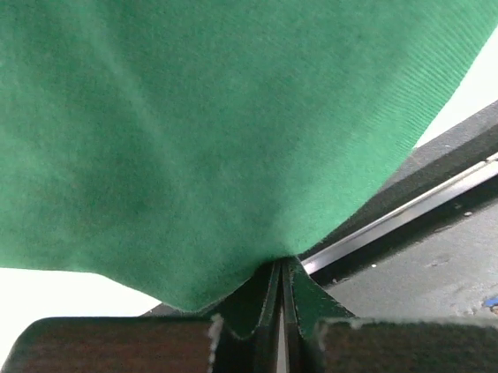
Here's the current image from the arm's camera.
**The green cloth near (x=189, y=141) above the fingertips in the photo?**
yes

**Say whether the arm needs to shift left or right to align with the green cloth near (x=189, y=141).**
left

